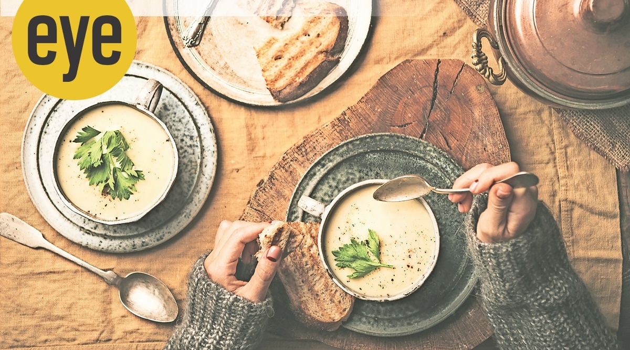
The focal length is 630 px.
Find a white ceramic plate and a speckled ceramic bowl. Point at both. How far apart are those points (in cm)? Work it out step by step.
White ceramic plate: at (177, 199), depth: about 64.6 cm
Speckled ceramic bowl: at (147, 109), depth: about 62.3 cm
Gap in the image plane: about 9.3 cm
Depth gap = 64.6 - 62.3 = 2.3 cm
Straight-line distance = sqrt(gap in the image plane^2 + depth gap^2) = sqrt(9.3^2 + 2.3^2) = 9.6 cm
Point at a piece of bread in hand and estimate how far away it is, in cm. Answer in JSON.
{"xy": [306, 276], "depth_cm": 62.8}
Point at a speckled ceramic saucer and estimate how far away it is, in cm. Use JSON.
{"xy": [445, 213], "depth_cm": 62.8}
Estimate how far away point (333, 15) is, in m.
0.649
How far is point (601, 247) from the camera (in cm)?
65.4
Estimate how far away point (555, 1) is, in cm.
54.7
